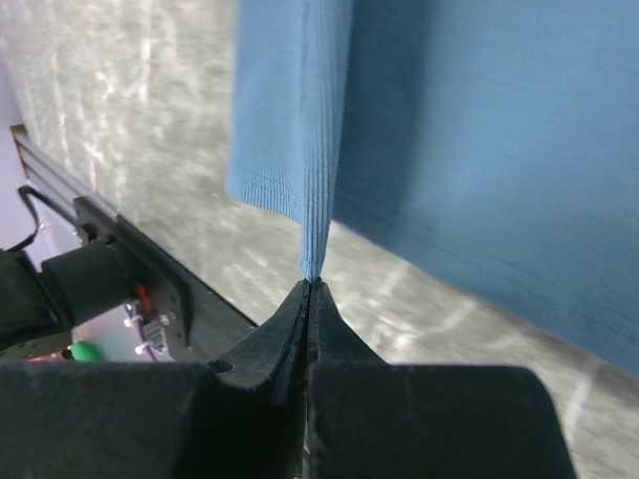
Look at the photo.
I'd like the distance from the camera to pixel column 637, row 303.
113 millimetres
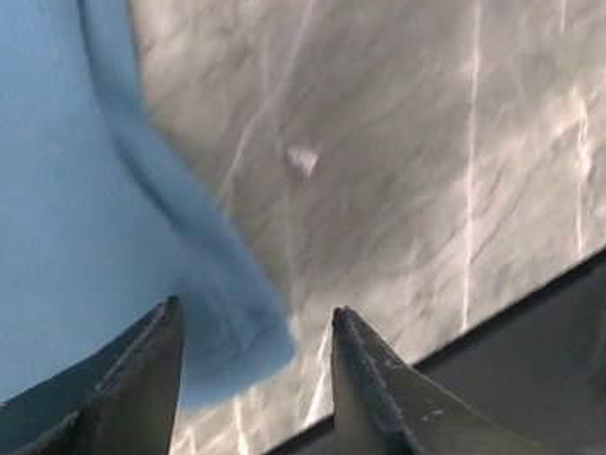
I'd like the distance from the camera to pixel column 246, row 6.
148 millimetres
